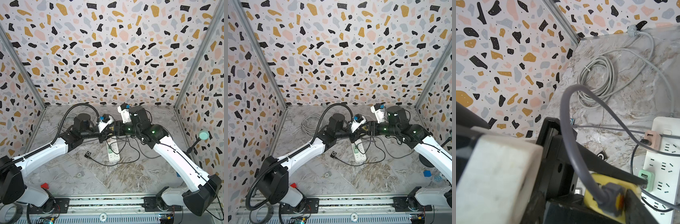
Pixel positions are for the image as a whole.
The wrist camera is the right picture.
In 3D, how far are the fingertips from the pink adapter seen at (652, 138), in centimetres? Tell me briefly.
Measured at the fingertips, my distance to the pink adapter seen at (652, 138) is 25.7 cm.
